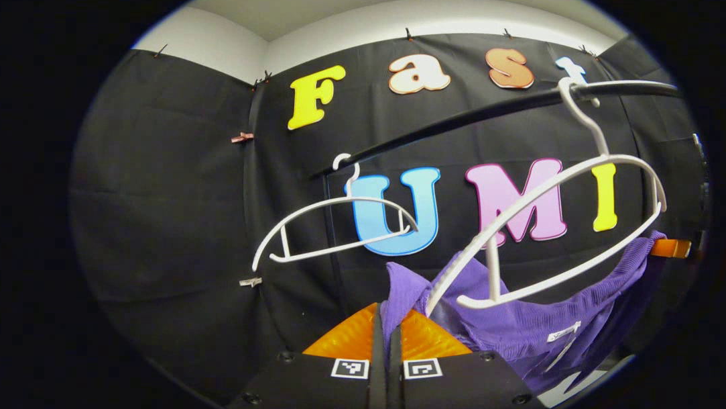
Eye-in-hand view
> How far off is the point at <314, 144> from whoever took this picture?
~76.6 centimeters.
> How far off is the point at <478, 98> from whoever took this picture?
~57.3 centimeters.
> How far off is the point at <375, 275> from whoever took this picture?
~72.1 centimeters.
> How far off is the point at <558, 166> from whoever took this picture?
~44.4 centimeters.
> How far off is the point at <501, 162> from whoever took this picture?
~55.3 centimeters.
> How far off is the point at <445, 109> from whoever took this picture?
~62.0 centimeters.
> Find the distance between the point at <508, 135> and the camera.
~53.4 centimeters.
